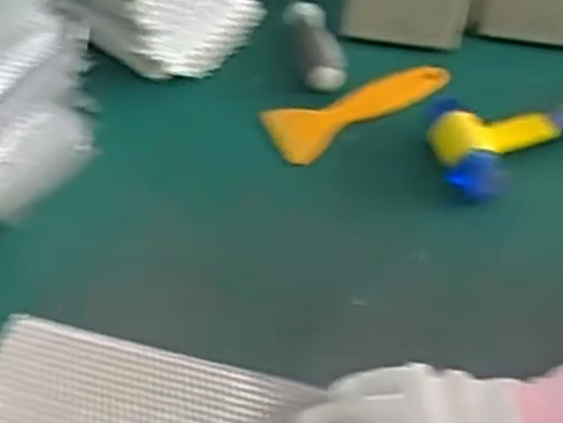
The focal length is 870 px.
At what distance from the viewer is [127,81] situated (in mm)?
683

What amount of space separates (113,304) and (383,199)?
0.190 metres

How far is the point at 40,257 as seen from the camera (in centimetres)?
59.6

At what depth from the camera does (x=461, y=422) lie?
0.438m

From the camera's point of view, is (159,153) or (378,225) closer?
(378,225)

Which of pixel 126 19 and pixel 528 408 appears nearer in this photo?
pixel 528 408

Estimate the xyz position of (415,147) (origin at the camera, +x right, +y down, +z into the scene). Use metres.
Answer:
(0.091, -0.042, 0.595)

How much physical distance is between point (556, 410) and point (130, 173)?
0.347 meters

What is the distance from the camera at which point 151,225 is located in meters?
0.612

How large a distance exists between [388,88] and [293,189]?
102 millimetres

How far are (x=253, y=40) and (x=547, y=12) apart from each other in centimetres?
22.5

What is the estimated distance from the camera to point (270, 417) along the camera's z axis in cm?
48.0

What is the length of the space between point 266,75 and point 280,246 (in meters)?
0.150

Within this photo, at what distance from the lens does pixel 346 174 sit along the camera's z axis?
607mm

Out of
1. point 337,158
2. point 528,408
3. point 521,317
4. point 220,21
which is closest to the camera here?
point 528,408

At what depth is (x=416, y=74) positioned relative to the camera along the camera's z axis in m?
0.646

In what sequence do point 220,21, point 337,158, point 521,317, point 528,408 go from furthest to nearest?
1. point 220,21
2. point 337,158
3. point 521,317
4. point 528,408

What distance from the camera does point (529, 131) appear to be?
1.897 feet

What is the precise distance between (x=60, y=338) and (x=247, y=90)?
0.785ft

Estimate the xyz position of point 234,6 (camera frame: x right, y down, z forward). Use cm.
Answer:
(-3.5, -15.6, 70.7)

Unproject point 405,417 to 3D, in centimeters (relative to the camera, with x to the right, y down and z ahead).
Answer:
(6.5, 10.7, 44.4)

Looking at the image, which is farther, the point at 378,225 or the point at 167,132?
the point at 167,132

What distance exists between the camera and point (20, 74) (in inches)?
22.84
